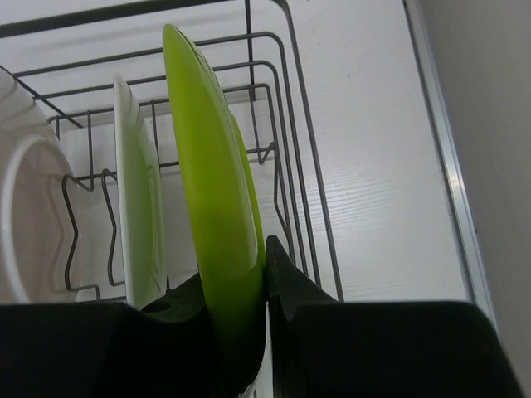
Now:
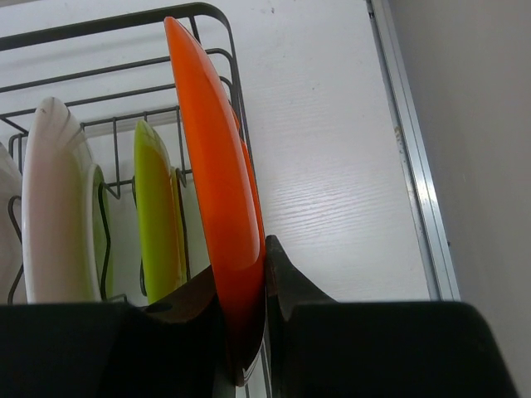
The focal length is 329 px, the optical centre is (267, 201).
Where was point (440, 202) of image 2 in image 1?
[467, 190]
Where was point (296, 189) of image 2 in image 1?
[332, 175]
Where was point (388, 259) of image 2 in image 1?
[422, 243]
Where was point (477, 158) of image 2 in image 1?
[511, 147]
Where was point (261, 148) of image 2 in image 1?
[298, 133]
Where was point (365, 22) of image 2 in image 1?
[399, 11]
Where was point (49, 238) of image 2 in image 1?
[139, 210]
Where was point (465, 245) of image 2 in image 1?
[494, 232]
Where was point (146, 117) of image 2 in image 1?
hidden
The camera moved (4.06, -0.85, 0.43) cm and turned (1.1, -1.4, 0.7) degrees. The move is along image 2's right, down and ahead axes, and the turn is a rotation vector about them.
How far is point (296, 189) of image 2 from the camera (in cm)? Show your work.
Same point in image 1: (332, 175)
Lens distortion: small
Without the rotation = (332, 175) rotated by (-1.1, 1.4, -0.7) degrees = (340, 180)
Shift in x = 340 − 296 = 44 px
Pixels from centre = 340 − 267 = 73 px
Depth = (focal length × move right − pixels from centre × move ahead) ÷ shift = (329 × 4.06 − 73 × 0.43) ÷ 44 = (1335.74 − 31.39) ÷ 44 = 1304.35 ÷ 44 = 29.6 cm
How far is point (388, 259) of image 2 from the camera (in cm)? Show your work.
Same point in image 1: (422, 243)
Lens distortion: small
Without the rotation = (422, 243) rotated by (-1.1, 1.4, -0.7) degrees = (433, 248)
Shift in x = 433 − 388 = 45 px
Pixels from centre = 433 − 267 = 166 px
Depth = (focal length × move right − pixels from centre × move ahead) ÷ shift = (329 × 4.06 − 166 × 0.43) ÷ 45 = (1335.74 − 71.38) ÷ 45 = 1264.36 ÷ 45 = 28.1 cm
